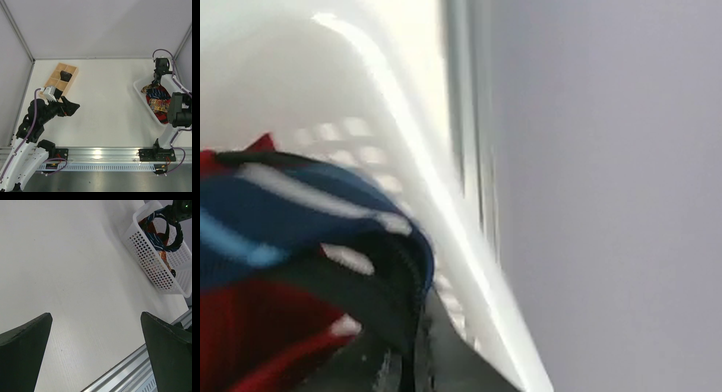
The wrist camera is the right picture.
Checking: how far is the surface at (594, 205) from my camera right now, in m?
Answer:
0.305 metres
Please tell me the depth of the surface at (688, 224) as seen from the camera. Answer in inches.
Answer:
10.7 inches
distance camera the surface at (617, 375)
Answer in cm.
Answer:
30.9 centimetres
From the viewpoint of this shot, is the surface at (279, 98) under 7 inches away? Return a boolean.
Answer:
false
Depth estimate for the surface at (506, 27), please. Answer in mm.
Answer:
329 millimetres
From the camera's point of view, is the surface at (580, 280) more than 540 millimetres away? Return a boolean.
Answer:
false
